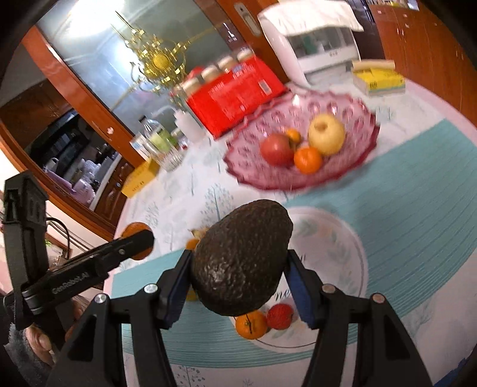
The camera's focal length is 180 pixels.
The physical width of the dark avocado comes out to 5.3 cm.
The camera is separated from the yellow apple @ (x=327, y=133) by 24.7 cm.
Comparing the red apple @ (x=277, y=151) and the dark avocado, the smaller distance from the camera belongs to the dark avocado.
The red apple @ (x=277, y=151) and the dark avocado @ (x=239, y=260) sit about 23.9 cm from each other.
